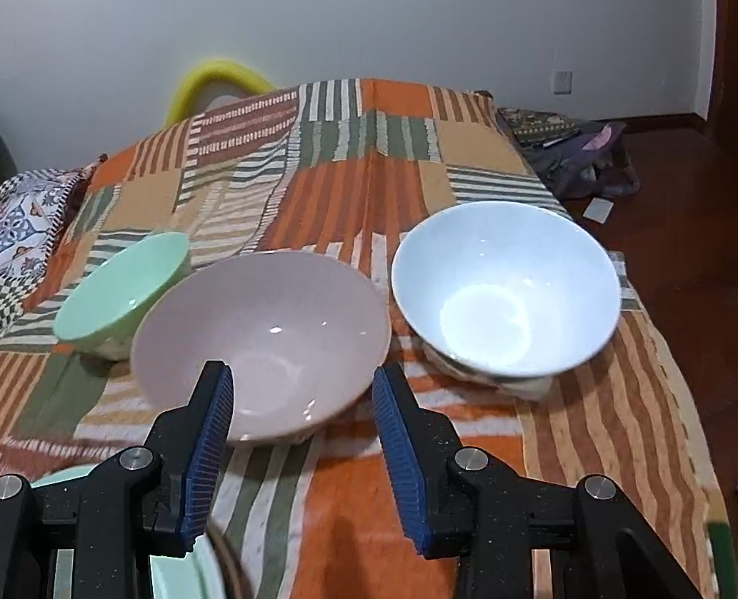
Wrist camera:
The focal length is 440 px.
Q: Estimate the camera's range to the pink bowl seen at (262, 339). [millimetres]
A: 311 millimetres
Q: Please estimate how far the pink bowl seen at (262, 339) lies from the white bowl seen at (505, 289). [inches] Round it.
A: 7 inches
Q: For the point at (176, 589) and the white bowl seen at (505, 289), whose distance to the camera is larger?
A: the white bowl seen at (505, 289)
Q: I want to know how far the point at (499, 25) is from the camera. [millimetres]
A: 1283 millimetres
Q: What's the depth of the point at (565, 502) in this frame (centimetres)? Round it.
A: 8 centimetres
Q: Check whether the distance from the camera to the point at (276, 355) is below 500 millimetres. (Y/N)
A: Y
